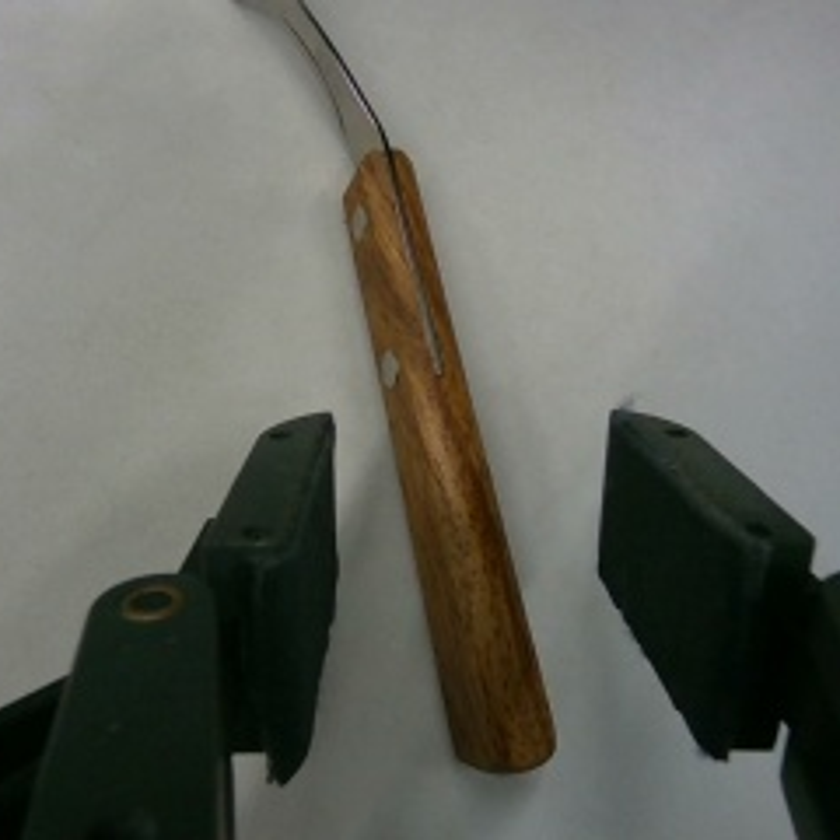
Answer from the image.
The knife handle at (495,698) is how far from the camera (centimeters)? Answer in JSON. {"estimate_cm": 10}
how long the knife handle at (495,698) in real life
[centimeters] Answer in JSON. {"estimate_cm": 10}
